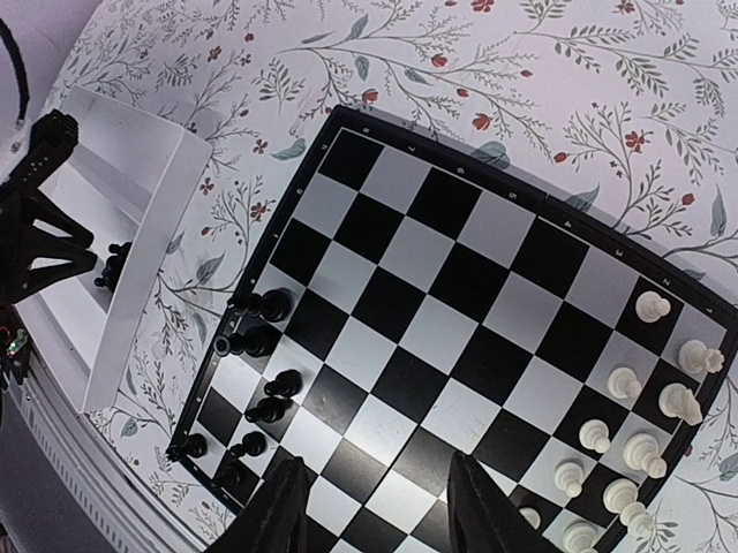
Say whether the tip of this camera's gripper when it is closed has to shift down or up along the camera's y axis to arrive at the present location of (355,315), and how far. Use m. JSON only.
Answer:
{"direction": "up", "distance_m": 0.030}

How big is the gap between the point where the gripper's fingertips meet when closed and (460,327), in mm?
117

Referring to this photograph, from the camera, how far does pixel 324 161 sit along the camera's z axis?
233 mm

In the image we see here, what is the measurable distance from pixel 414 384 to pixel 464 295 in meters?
0.053

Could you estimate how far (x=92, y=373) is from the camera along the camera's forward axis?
264mm

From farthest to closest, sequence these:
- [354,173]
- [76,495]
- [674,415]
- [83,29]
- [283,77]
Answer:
[83,29]
[76,495]
[283,77]
[354,173]
[674,415]

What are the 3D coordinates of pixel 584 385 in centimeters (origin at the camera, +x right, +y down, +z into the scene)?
(10.8, 5.6, 17.4)

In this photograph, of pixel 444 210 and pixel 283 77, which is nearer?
pixel 444 210

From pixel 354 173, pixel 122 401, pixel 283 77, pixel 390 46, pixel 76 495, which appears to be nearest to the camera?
pixel 354 173

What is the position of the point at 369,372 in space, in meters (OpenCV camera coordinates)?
(-0.001, 0.054, 0.211)

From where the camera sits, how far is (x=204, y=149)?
0.276 metres

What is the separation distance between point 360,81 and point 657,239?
21.5cm

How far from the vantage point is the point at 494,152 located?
0.217 metres

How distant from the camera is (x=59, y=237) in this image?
22.5 centimetres

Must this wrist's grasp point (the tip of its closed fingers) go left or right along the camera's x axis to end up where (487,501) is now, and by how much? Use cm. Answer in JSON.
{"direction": "right", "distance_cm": 2.2}

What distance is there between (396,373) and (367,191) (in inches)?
4.05

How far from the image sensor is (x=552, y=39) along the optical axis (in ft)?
0.689

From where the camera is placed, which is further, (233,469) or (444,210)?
(233,469)

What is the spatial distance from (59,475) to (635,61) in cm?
69.0

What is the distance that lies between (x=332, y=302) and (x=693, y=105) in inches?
10.38

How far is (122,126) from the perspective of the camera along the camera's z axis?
0.333 m

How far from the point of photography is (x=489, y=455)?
18.5 cm

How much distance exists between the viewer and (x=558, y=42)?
209mm

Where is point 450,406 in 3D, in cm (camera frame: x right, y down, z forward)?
(4.1, 6.9, 19.5)

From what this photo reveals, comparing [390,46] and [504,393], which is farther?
[390,46]

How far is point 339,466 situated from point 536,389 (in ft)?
0.389

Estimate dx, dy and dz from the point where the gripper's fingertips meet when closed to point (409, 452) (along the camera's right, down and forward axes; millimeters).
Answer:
(20, 44, 105)
